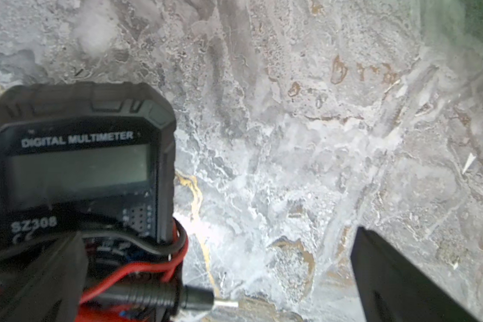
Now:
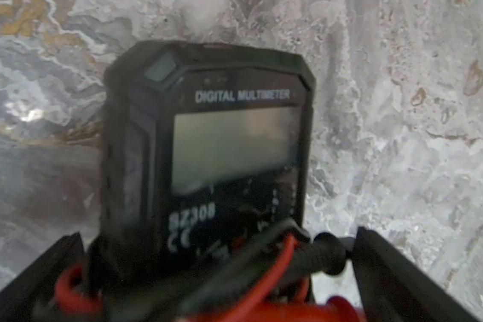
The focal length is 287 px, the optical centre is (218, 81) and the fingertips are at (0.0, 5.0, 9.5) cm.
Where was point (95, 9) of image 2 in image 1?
out of view
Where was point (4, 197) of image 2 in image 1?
out of view
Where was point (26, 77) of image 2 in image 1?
out of view
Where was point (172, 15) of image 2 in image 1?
[69, 43]
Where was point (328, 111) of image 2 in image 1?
[219, 109]
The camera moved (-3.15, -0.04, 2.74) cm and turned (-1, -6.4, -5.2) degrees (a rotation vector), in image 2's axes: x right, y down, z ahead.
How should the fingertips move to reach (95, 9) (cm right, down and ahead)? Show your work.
Same point in image 1: out of view, so can't triangulate
Depth ≈ 9.5 cm
Right of the camera ≈ -4.1 cm
Down from the camera ≈ -2.2 cm
Offset = (right, down, depth) - fingertips = (-4.1, -2.2, 9.5) - (0.0, 5.0, 9.5) = (-4.1, -7.2, 0.0) cm
Between the fingers? no
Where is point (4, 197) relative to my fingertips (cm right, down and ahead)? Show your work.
Same point in image 1: out of view, so can't triangulate
Depth ≈ 9.9 cm
Right of the camera ≈ -7.4 cm
Down from the camera ≈ 3.7 cm
Offset = (right, down, depth) - fingertips = (-7.4, 3.7, 9.9) - (0.0, 5.0, 9.5) = (-7.4, -1.3, 0.4) cm
Between the fingers? no
